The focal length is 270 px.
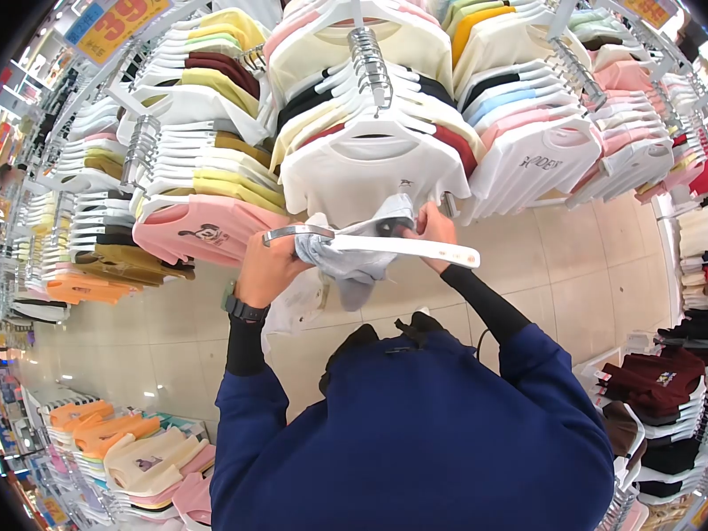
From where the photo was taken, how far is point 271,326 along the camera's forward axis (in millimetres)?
425

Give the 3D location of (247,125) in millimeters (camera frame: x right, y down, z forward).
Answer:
(-292, -378, 623)

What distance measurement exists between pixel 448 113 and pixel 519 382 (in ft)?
1.795

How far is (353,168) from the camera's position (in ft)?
1.926

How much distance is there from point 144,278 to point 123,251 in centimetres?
44.2

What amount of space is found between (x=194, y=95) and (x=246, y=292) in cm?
53.3

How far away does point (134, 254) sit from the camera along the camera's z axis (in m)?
0.750

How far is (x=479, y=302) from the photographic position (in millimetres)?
425

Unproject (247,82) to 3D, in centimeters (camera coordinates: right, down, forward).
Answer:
(-31.6, -53.6, 61.6)

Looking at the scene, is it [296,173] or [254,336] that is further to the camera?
[296,173]

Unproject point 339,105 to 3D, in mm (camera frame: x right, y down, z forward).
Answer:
(-34, -333, 493)

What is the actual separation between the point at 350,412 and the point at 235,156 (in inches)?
25.10

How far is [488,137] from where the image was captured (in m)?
0.542

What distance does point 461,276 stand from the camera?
43.5cm

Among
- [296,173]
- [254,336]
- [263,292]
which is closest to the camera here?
[263,292]

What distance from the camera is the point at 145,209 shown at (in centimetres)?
53.4

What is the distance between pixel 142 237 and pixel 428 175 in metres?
0.827

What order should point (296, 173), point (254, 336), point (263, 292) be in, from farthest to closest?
point (296, 173), point (254, 336), point (263, 292)

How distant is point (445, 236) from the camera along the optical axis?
426 millimetres

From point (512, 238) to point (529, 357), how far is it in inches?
61.12

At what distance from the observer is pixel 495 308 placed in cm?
41.5
